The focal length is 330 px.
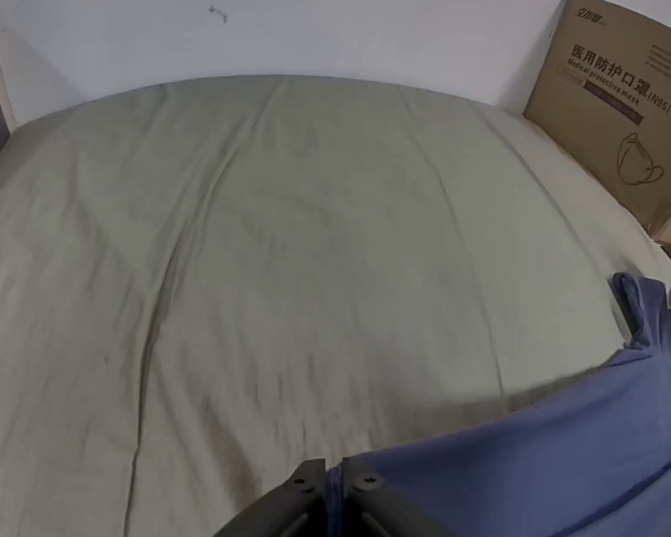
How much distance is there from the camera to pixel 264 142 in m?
0.44

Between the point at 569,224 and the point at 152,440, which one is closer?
the point at 152,440

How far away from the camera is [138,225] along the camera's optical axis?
29.3cm

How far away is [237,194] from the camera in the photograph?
341 millimetres

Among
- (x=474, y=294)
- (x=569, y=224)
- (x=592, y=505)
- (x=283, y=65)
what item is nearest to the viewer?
(x=592, y=505)

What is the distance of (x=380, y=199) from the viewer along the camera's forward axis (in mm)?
366

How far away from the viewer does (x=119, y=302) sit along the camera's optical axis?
22.8 centimetres

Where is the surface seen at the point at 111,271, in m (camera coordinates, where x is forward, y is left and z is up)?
(0.248, 0.195, 0.005)

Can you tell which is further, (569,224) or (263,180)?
(569,224)

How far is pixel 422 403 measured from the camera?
204 millimetres

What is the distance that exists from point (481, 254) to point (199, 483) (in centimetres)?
32.1

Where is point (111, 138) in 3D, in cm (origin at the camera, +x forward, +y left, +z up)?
(44.2, 36.0, 23.1)

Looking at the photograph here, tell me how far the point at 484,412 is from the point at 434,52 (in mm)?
912

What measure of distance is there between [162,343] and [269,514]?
0.18m

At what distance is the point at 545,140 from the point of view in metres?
0.76

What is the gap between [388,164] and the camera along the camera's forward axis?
17.00 inches

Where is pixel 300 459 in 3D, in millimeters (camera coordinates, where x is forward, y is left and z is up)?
(169, 21, -111)

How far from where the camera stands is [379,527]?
0.197 feet

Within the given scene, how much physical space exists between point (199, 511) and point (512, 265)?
1.164 feet

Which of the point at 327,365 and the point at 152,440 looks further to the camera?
the point at 327,365

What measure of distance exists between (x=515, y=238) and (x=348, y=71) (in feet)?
2.16

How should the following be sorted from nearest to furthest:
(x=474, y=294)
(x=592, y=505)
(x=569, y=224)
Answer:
(x=592, y=505)
(x=474, y=294)
(x=569, y=224)

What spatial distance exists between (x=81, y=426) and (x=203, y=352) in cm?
10.2
